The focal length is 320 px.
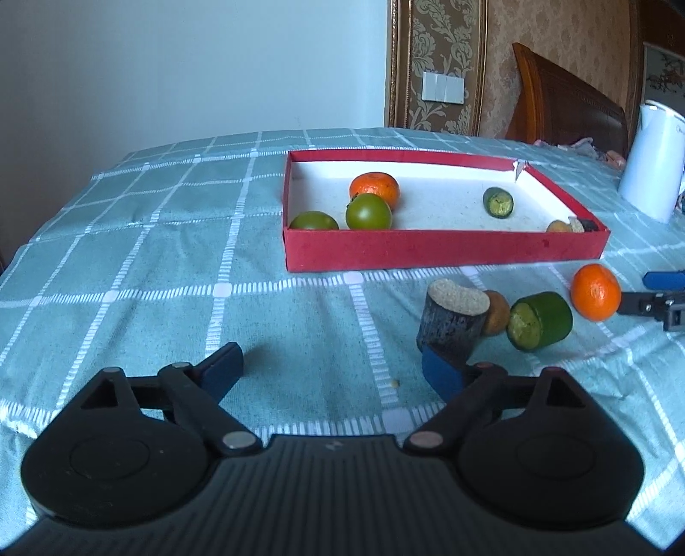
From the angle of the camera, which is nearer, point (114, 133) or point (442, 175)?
point (442, 175)

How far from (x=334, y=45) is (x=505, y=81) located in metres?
0.740

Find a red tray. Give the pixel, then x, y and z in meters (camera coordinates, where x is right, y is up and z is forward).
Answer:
(428, 252), at (0.067, 0.012, 0.218)

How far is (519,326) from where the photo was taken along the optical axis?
16.2cm

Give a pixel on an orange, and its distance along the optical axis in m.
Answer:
(596,292), 0.166 m

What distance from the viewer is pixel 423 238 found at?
208mm

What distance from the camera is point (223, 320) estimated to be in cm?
18.4

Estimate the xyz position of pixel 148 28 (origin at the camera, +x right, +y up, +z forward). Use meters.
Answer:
(-0.446, 0.585, 0.504)

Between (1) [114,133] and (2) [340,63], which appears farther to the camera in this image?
(2) [340,63]

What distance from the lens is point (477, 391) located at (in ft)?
0.262

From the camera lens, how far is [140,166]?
0.432m

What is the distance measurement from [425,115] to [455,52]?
250 mm

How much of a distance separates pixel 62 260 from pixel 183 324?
0.187 meters

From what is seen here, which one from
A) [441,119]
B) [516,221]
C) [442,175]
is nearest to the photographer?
[516,221]

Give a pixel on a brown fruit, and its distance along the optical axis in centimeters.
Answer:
(496,316), 16.5 centimeters

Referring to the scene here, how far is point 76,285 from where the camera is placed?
202mm

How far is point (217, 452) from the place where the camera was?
0.189ft

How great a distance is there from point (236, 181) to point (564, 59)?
1.755 metres

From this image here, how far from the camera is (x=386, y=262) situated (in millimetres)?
220

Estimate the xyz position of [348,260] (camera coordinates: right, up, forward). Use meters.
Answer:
(0.010, 0.007, 0.216)

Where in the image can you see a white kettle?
(653, 162)
